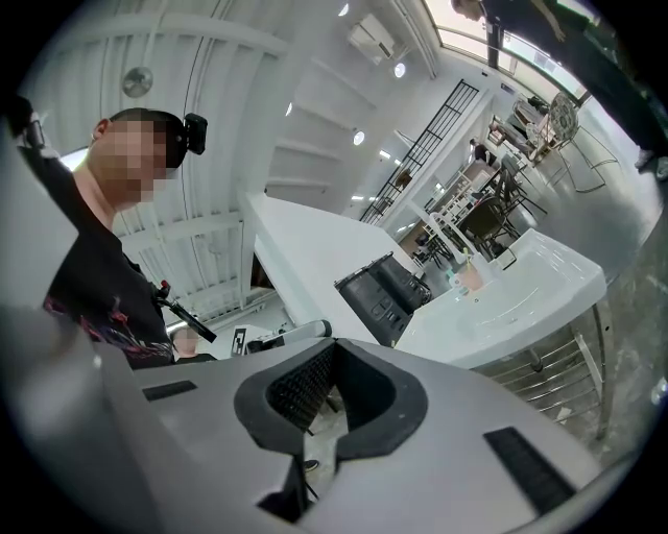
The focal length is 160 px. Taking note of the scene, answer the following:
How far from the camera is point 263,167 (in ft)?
4.456

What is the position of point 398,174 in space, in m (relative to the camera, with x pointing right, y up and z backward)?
(2.305, 3.208, -5.348)

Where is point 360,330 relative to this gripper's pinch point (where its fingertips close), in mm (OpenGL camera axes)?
(184, -484, -1020)

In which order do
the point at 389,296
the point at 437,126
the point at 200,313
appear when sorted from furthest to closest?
1. the point at 437,126
2. the point at 200,313
3. the point at 389,296

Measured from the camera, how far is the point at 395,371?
62mm

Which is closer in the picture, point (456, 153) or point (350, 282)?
point (350, 282)

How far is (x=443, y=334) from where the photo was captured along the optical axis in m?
0.507

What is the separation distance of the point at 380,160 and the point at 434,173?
2.033 metres

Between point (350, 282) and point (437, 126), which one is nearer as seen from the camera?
point (350, 282)

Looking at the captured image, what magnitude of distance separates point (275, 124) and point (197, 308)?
3316mm

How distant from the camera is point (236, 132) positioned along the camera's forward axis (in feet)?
3.607

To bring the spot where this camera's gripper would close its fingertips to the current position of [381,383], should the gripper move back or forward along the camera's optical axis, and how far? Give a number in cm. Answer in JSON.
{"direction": "back", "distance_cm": 4.5}

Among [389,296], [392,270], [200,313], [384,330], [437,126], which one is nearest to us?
[384,330]

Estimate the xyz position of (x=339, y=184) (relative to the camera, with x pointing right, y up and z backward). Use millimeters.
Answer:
(96, 2938, -5811)

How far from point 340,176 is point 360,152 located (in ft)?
3.836

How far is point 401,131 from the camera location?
454.9cm

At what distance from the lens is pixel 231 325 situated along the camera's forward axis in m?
3.168

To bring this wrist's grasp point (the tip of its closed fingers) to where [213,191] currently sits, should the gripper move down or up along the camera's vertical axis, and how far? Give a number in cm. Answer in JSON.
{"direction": "up", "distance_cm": 80.5}

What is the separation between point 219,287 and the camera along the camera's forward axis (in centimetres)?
259.2

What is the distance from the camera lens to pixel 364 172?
5.448 meters

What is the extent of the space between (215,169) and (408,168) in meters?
5.905

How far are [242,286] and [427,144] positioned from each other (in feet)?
22.089

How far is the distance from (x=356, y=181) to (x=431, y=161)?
2.783m

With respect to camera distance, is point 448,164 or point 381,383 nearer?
point 381,383

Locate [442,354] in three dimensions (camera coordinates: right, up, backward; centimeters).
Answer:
(34.1, -31.0, -41.3)

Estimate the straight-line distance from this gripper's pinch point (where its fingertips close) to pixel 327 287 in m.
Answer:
1.152

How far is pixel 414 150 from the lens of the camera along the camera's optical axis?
4701mm
